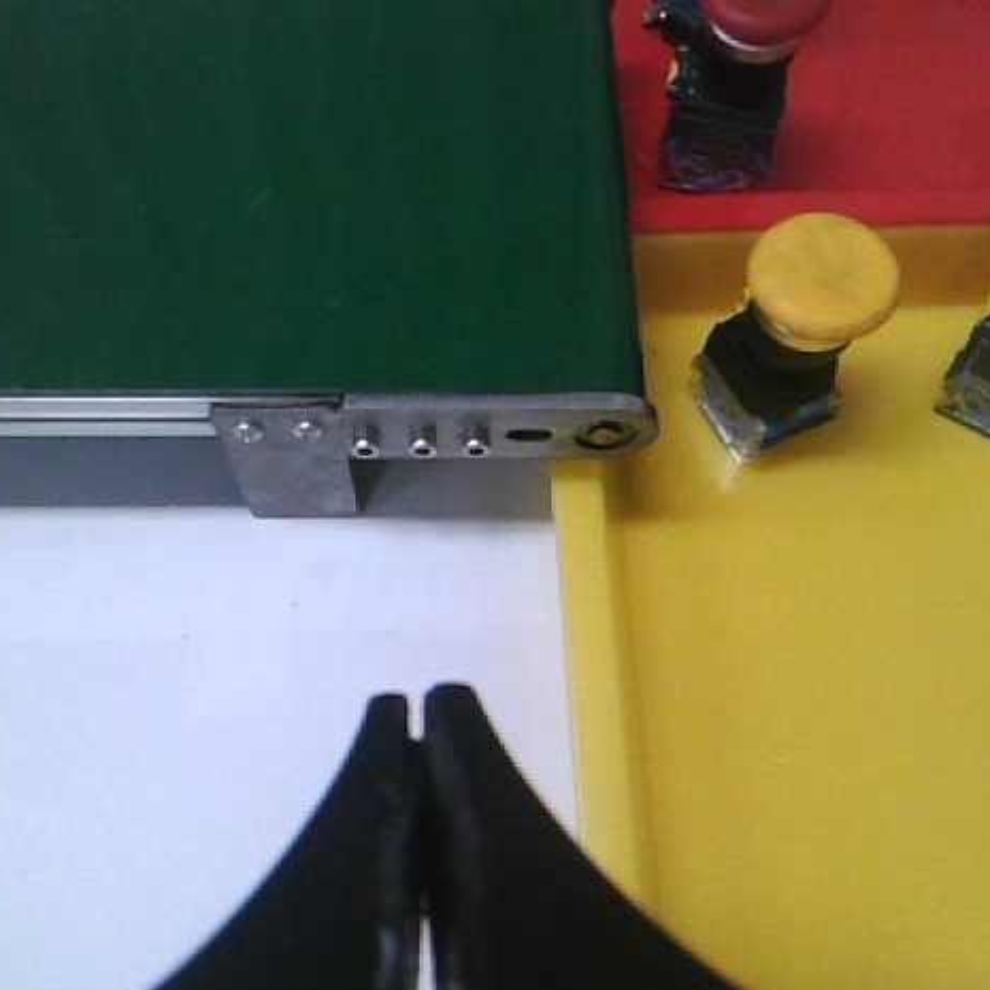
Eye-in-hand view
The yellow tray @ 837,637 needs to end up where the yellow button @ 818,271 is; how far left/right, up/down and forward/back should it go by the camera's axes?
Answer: 0.020m to the left, then 0.098m up, then 0.038m back
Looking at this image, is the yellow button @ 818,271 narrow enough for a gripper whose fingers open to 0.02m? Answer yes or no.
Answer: no
